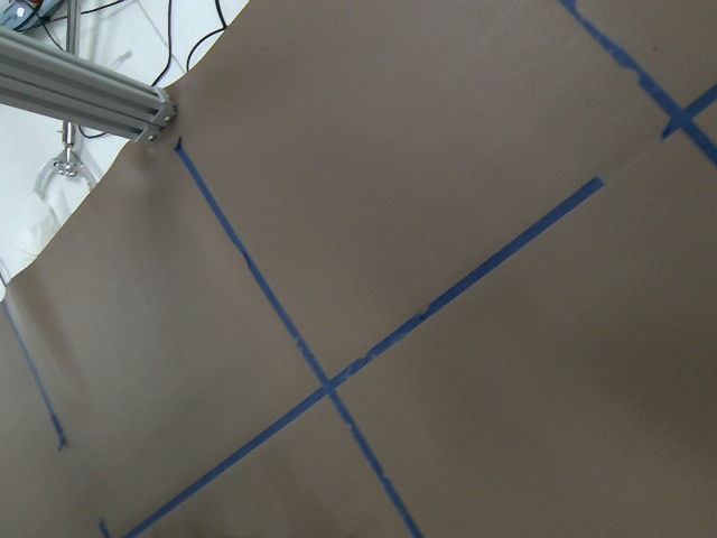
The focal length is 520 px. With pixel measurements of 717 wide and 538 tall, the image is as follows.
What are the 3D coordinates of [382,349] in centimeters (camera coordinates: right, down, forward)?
(2.2, 8.1, 51.3)

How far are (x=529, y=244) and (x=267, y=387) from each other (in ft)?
1.038

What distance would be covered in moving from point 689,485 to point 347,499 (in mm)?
305

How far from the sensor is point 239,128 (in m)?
0.590

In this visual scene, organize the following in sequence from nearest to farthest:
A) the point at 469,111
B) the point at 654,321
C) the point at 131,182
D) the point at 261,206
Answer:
the point at 654,321 → the point at 469,111 → the point at 261,206 → the point at 131,182

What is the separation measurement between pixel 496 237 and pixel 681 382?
0.606 feet

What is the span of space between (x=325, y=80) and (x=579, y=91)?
250 millimetres

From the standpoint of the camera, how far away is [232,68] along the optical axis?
594 mm

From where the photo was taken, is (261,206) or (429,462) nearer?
(429,462)

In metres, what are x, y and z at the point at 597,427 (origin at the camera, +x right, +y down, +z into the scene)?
(0.197, 0.133, 0.430)

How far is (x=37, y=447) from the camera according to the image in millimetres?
744

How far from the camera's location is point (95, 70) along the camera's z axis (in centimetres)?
52.8

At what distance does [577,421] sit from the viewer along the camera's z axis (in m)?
0.436

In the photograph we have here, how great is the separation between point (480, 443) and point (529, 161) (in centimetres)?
25.6

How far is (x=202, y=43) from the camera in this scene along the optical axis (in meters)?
0.735

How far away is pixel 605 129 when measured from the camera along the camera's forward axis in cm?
42.8

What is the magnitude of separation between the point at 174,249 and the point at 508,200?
39.9cm

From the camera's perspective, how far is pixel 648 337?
1.358ft

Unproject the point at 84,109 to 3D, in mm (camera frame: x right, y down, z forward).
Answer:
(-289, -166, 543)

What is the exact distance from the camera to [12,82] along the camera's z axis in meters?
0.474

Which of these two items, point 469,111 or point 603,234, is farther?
point 469,111

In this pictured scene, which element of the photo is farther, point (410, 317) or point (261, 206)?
point (261, 206)

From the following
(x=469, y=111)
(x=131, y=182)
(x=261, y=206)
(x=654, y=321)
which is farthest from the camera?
(x=131, y=182)
